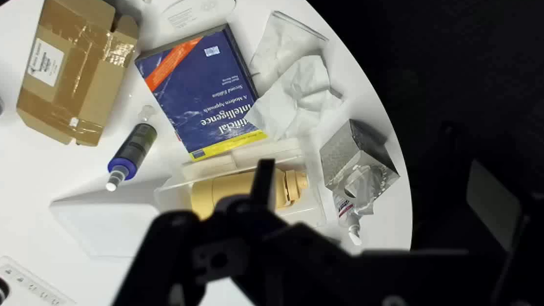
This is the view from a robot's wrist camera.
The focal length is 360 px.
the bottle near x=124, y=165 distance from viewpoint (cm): 67.2
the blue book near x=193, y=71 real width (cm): 18.9
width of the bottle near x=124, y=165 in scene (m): 0.049
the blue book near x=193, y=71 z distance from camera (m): 0.693
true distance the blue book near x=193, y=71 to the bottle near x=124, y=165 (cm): 22.0
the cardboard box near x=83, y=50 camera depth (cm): 63.1
